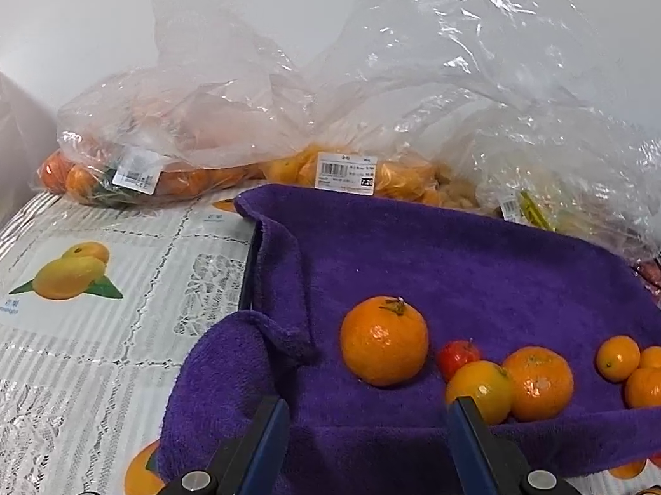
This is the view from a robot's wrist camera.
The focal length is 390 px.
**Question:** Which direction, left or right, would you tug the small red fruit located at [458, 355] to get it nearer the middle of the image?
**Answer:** Left.

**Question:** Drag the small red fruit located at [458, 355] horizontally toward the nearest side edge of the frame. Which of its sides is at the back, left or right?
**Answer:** Left.

